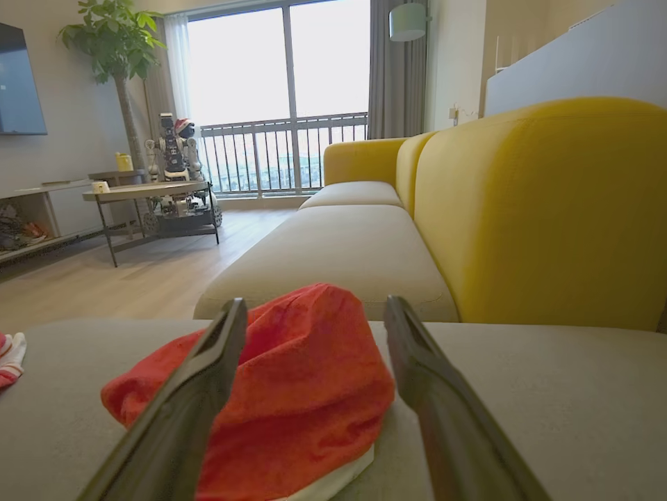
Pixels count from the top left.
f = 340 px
The spot at pixel <394, 51> is at a depth of 9.9 feet.
Behind the spot at pixel <130, 250>, at a greater camera distance, sits the spot at pixel <124, 95>, by 1.7 feet.
Measured from the camera, the spot at pixel <549, 29> is 4.8 feet away.
The distance from the camera to the spot at pixel <239, 31> is 10.4 feet.
The segment joining the spot at pixel <239, 31> and the spot at pixel <394, 51> has a length of 4.9 feet.
The distance from the camera to the spot at pixel <659, 207> is 1.6 feet.
